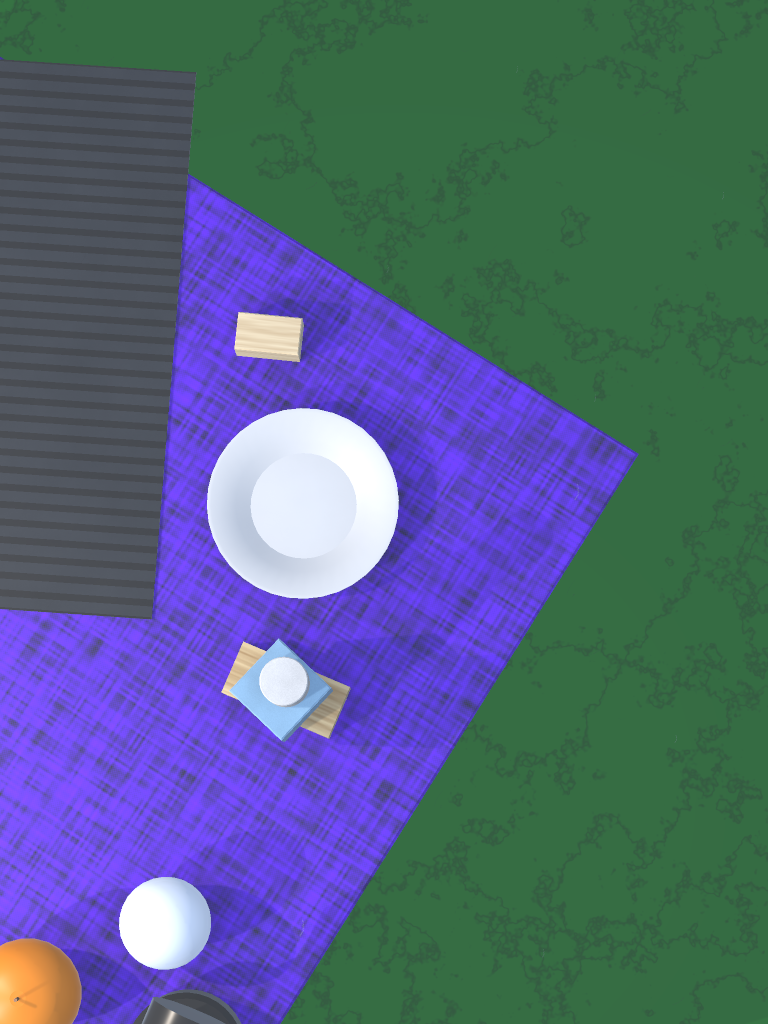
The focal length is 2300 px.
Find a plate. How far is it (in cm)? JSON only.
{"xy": [302, 503], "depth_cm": 174.5}
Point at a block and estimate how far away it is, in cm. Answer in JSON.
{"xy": [269, 336], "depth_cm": 173.6}
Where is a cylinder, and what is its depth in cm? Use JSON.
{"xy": [284, 681], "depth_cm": 161.6}
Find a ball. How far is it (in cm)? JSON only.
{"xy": [165, 923], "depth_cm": 164.6}
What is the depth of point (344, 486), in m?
1.747
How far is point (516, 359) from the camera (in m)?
2.622
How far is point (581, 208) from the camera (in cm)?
264.3
